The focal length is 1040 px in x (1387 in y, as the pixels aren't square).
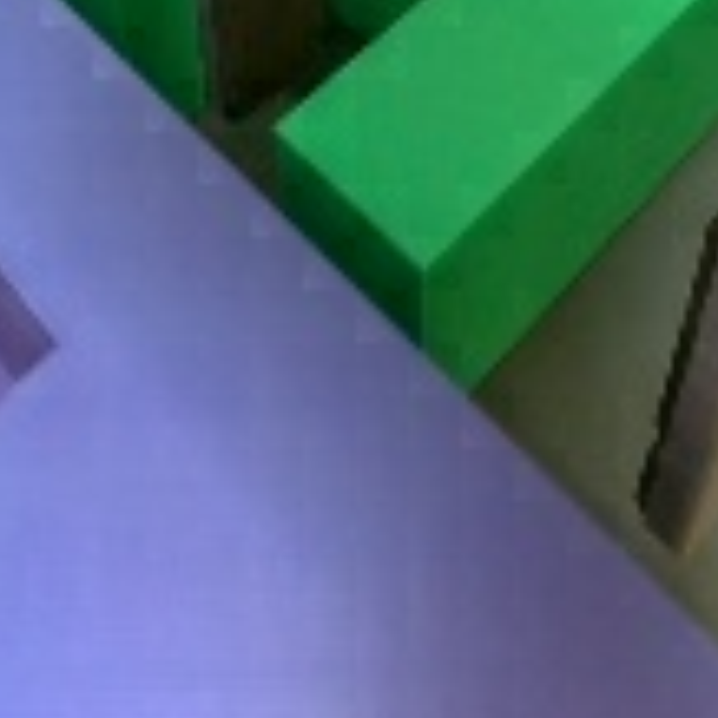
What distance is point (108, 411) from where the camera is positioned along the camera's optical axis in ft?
0.311

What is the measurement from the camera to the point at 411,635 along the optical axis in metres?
0.083

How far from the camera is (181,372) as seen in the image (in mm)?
97

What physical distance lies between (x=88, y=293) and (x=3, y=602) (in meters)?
0.026

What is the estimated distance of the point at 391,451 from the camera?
91 mm

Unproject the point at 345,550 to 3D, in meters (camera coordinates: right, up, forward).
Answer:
(-0.001, -0.012, 0.087)

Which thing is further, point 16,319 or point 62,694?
point 16,319

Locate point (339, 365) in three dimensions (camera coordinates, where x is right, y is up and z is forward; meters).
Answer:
(-0.002, -0.001, 0.096)

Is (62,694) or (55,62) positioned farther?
(55,62)

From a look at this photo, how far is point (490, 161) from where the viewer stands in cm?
14.4

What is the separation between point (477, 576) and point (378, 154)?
0.230 ft

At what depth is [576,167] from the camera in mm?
155

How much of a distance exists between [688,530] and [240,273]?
2.49 inches

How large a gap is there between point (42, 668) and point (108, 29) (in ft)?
0.372

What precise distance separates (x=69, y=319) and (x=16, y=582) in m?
0.022

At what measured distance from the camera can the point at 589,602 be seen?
0.083 m

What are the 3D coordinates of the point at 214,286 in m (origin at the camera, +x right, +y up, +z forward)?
(-0.014, 0.005, 0.102)

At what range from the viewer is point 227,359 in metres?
0.097

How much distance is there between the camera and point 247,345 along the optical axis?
0.098m

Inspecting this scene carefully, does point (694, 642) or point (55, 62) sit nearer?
point (694, 642)
